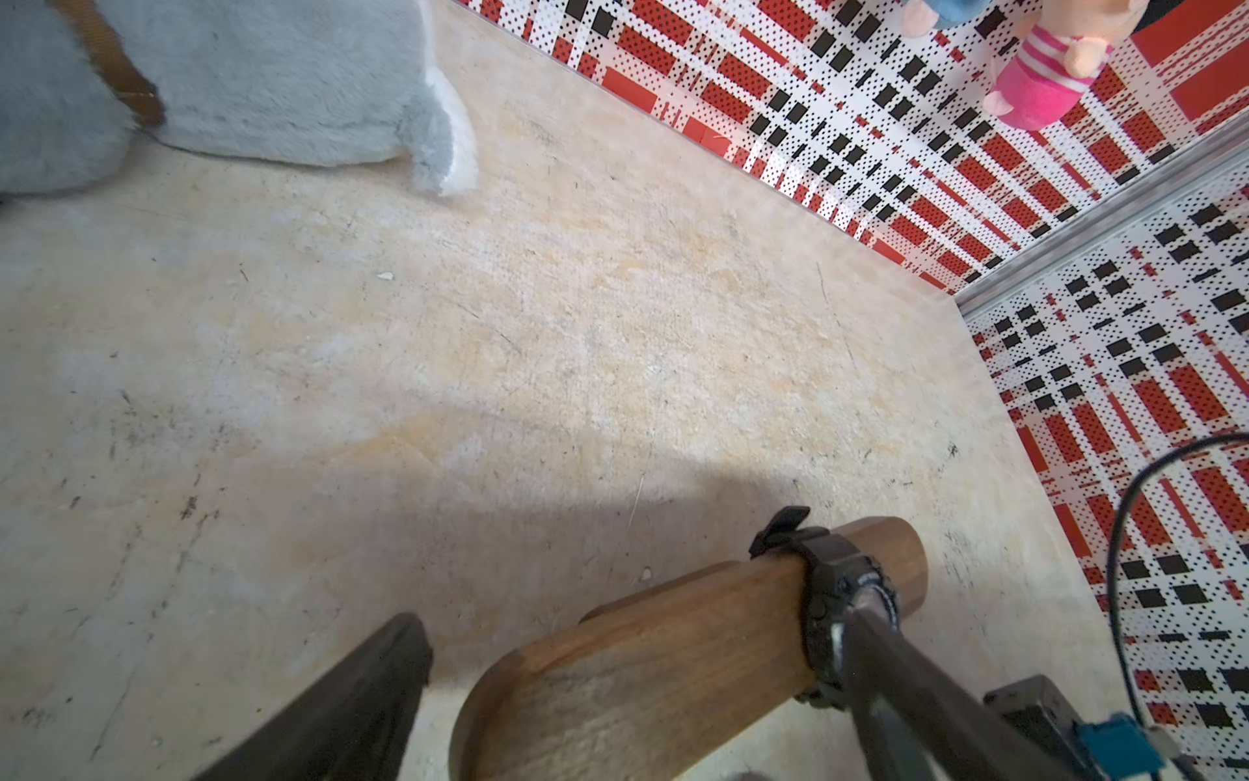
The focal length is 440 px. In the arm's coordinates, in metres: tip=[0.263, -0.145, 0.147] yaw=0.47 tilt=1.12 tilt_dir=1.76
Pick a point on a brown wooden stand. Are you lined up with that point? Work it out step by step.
Brown wooden stand: pixel (622, 698)
Spot straight below the gripper: (548, 652)
Error right in the image ≈ 0.026 m
Error up in the image ≈ -0.011 m
Image right, in the arm's axes = (cos(yaw), sin(yaw)) = (cos(0.47), sin(0.47)) = (0.892, 0.453)
Image up, in the arm's axes = (-sin(yaw), cos(yaw)) = (-0.453, 0.892)
Move = error right * image right + error up * image up = 0.026 * (0.892, 0.453) + (-0.011) * (-0.453, 0.892) = (0.028, 0.002) m
New position = tip + move = (0.263, -0.145) + (0.028, 0.002) = (0.291, -0.143) m
Distance to move = sqrt(0.028^2 + 0.002^2) = 0.028 m
Lined up (within 0.02 m)? 0.028 >= 0.02, so no
